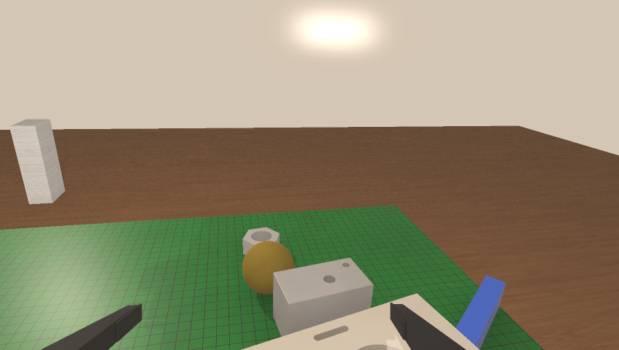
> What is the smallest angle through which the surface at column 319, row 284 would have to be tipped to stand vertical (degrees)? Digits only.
90
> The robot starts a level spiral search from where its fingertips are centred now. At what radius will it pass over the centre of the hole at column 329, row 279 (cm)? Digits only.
11
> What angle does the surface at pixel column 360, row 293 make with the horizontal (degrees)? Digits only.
90
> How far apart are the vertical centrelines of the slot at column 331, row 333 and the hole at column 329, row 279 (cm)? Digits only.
6
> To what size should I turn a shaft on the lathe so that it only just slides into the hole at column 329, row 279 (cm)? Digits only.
1
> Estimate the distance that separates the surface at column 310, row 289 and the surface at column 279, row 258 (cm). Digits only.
5
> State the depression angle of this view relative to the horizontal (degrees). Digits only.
20
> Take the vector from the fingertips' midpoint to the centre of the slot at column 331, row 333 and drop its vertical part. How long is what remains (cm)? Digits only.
5
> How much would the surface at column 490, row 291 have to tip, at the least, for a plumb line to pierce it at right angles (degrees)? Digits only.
0
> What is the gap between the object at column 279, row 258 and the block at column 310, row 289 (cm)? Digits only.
1
